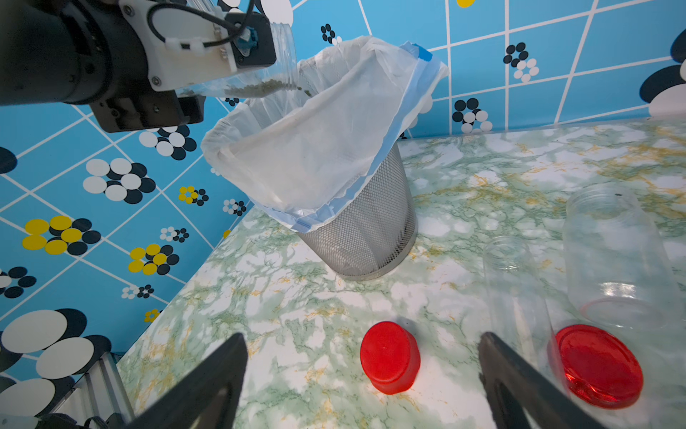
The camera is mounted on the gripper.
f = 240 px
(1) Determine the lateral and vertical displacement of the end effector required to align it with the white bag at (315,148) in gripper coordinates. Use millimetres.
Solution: left by 39 millimetres and up by 38 millimetres
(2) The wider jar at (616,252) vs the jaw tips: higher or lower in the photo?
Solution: higher
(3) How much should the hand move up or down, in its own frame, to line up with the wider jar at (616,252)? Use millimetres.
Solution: down by 82 millimetres
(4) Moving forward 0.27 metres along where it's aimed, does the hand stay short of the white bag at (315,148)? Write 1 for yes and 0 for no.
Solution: 0
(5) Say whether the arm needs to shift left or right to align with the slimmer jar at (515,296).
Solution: right
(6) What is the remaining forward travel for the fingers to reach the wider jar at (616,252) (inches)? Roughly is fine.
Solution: roughly 7 inches
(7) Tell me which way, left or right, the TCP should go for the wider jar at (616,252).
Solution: right
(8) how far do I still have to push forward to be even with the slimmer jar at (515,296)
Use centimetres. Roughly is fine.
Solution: roughly 16 centimetres
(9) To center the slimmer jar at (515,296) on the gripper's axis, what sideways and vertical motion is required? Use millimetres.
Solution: right by 195 millimetres and down by 136 millimetres
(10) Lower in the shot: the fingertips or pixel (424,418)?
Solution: pixel (424,418)
